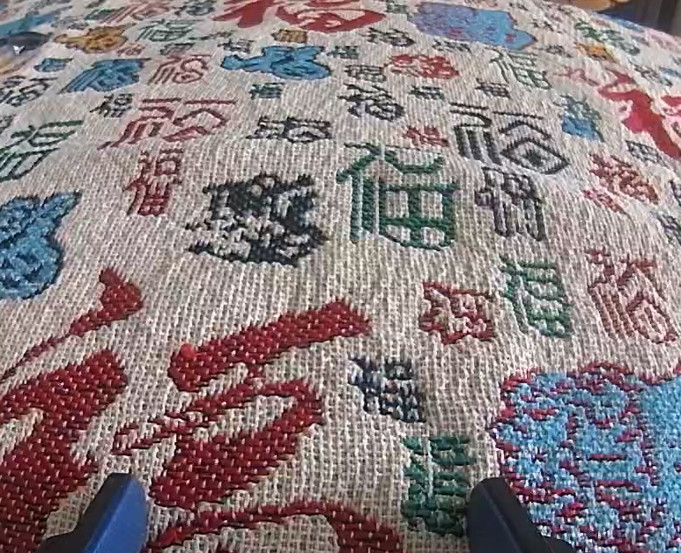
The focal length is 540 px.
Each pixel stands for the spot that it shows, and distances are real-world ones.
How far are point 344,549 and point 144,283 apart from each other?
10.1 centimetres

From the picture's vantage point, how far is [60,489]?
0.112 m

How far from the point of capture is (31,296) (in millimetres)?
157

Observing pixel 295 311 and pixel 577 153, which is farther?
pixel 577 153

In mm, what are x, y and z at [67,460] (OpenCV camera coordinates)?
(-68, 45, 118)

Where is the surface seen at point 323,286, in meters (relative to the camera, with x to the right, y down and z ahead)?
(-0.005, 0.003, 0.164)

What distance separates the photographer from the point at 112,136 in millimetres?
227

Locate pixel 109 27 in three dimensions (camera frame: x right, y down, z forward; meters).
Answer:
(-0.162, -0.186, 0.341)

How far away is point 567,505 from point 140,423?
109 millimetres

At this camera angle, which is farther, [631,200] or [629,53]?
[629,53]

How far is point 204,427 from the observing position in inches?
5.05

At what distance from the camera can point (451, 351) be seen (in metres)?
0.148

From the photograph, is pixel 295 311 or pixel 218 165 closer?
pixel 295 311

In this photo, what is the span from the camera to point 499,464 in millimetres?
124

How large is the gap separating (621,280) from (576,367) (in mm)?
47

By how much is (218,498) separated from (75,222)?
12.0cm

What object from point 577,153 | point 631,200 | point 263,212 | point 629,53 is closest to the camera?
point 263,212

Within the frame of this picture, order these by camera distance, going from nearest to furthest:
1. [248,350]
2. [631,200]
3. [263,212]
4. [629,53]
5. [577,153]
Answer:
[248,350] → [263,212] → [631,200] → [577,153] → [629,53]

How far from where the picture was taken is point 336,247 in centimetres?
17.7

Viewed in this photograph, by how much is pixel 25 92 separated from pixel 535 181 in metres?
0.277

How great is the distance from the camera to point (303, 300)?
160 millimetres

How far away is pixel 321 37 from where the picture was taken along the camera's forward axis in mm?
321

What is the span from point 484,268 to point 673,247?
8.7cm
